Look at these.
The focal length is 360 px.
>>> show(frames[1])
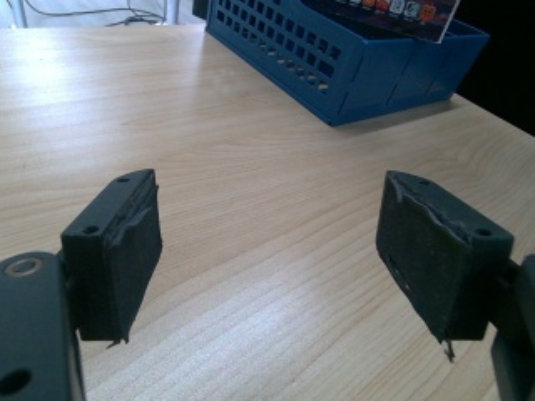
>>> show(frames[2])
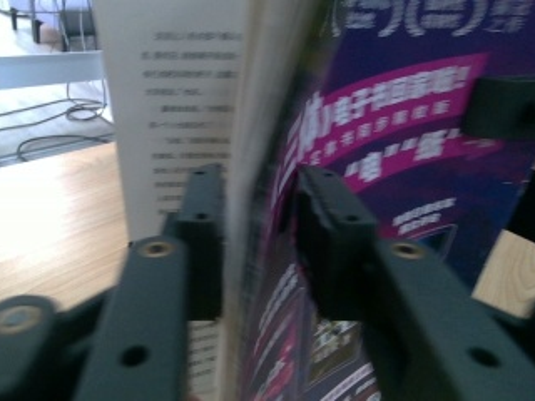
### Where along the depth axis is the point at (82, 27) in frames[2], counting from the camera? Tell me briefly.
264.4 centimetres or so.

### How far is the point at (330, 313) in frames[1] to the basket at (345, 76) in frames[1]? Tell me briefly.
My estimate is 23.3 centimetres.

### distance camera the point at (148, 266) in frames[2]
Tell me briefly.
I'd say 6.8 centimetres.

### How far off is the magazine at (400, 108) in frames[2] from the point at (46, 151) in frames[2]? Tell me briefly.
It comes to 189.8 centimetres.

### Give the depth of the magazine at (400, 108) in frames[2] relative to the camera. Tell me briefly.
Depth: 13.9 centimetres.

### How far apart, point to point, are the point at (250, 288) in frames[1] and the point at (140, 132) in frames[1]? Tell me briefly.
I get 16.6 centimetres.

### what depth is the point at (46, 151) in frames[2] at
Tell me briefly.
That's 166.0 centimetres.

